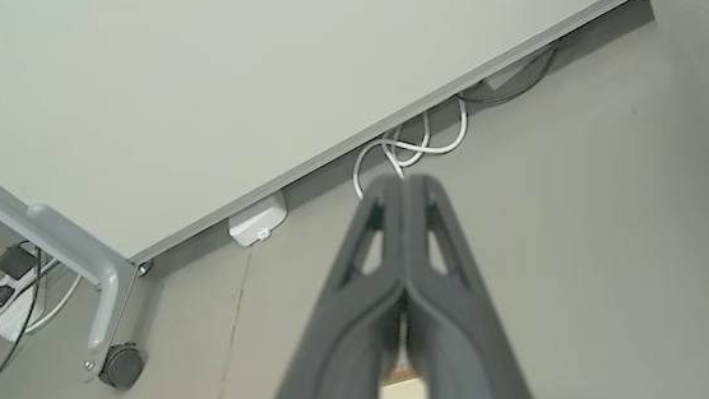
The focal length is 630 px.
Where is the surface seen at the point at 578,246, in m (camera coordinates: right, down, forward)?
(0.233, 0.050, 0.637)

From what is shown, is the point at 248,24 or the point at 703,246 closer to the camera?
the point at 703,246

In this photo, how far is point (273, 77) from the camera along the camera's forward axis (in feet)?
2.659

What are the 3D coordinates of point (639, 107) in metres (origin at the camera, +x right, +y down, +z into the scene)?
(0.333, -0.107, 0.699)

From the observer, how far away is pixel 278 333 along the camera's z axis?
840mm

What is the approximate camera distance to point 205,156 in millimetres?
899

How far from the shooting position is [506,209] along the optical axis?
72.9cm

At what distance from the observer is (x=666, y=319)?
0.534 meters

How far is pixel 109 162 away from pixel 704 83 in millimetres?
784

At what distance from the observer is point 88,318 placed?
118.1 centimetres

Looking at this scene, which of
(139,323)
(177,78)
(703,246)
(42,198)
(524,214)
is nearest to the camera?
(703,246)

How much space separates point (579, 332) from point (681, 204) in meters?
0.164

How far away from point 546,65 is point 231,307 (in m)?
0.570

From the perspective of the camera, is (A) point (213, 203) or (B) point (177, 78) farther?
(A) point (213, 203)

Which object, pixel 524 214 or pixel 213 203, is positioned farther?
pixel 213 203

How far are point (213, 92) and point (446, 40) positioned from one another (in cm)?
31.1

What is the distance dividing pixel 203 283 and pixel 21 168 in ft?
1.017

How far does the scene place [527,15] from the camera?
2.452ft

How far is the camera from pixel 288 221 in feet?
3.248

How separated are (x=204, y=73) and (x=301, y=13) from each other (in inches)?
6.04

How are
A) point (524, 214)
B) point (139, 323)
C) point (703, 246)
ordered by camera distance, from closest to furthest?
point (703, 246)
point (524, 214)
point (139, 323)

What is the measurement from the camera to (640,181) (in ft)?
2.094

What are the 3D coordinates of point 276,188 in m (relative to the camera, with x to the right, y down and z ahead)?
(-0.116, -0.018, 0.940)
